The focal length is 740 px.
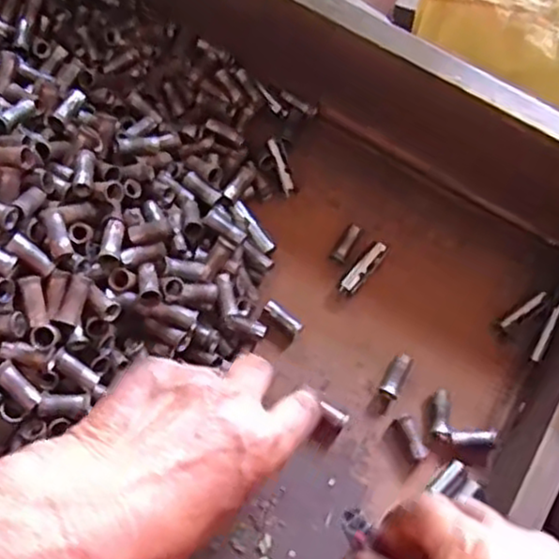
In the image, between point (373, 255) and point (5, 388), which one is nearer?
point (5, 388)

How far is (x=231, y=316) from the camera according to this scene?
0.399 meters

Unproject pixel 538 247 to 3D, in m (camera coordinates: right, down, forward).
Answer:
(0.155, -0.019, 0.444)

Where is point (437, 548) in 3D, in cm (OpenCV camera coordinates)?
(6.0, 10.2, 28.2)

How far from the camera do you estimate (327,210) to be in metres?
0.446

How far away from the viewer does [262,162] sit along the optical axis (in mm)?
447

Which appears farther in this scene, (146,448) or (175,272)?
(175,272)

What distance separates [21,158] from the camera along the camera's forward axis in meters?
0.358

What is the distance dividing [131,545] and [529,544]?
0.148 metres

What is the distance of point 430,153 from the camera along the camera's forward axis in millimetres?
456

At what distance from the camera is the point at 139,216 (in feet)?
1.287

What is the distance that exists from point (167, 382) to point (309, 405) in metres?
0.072

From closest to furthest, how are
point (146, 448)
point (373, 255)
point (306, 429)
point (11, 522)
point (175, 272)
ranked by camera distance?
point (11, 522)
point (146, 448)
point (306, 429)
point (175, 272)
point (373, 255)

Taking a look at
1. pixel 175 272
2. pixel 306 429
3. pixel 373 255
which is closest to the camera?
pixel 306 429

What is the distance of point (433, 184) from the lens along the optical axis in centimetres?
45.6

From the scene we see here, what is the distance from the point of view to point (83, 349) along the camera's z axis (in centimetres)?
36.1

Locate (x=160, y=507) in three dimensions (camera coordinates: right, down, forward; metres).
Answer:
(-0.045, 0.087, 0.281)

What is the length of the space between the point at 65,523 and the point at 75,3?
0.343 m

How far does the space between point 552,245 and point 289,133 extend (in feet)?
0.564

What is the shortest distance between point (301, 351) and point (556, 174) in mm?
185

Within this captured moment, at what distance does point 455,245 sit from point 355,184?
71 mm

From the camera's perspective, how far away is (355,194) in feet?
1.473

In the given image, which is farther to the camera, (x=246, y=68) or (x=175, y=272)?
(x=246, y=68)
